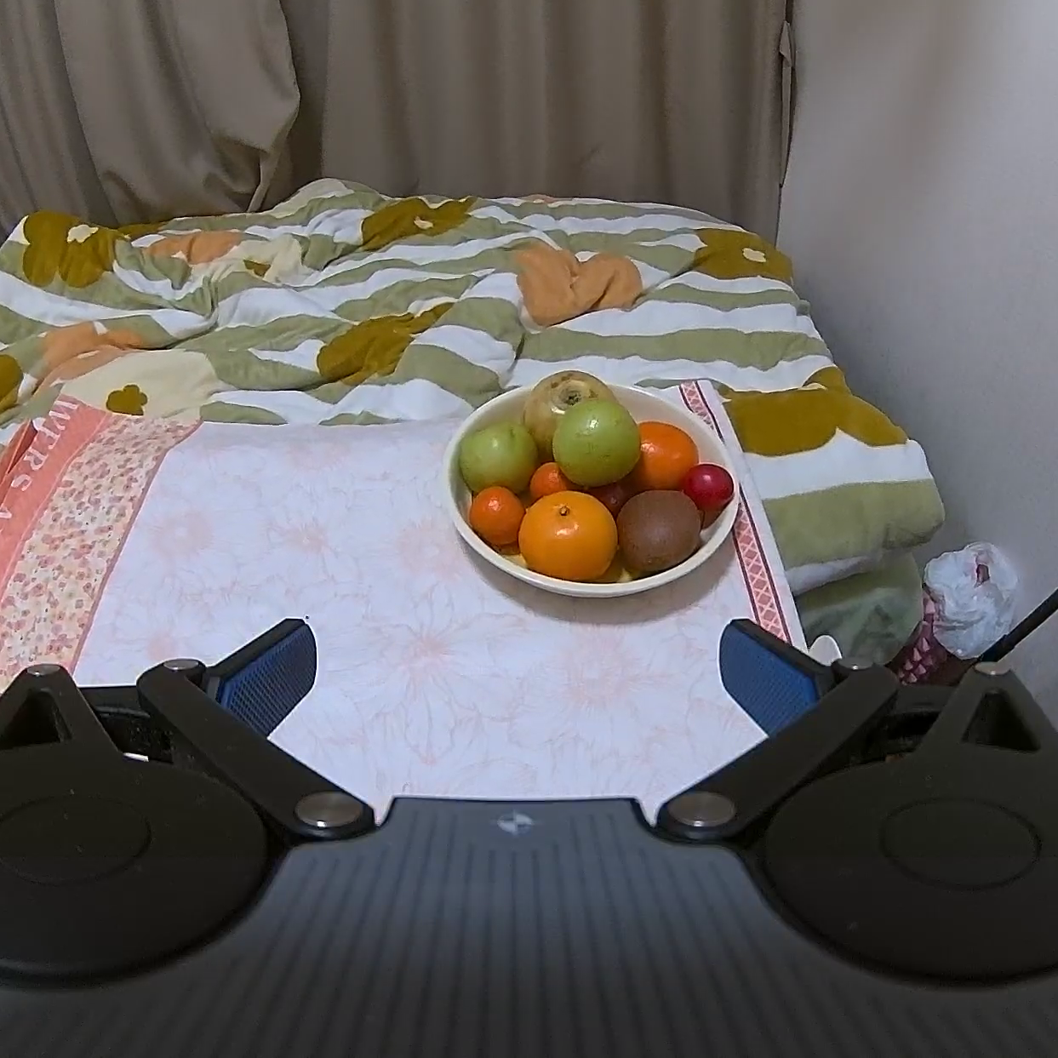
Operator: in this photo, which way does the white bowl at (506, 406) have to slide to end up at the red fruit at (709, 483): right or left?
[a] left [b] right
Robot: [b] right
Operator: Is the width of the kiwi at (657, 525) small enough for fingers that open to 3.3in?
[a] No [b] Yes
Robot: [b] Yes
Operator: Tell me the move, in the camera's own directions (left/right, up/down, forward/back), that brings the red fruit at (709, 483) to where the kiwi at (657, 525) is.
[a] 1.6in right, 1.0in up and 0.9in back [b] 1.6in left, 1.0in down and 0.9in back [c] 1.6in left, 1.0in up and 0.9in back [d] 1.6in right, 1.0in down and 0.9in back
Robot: [b] 1.6in left, 1.0in down and 0.9in back
